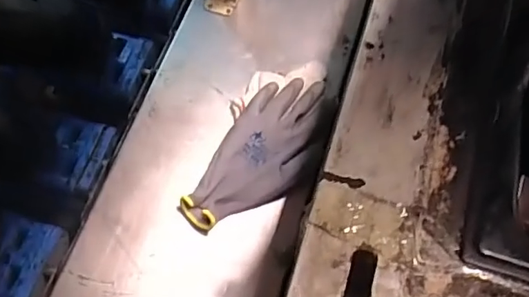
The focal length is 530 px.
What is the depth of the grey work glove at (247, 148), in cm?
61.0
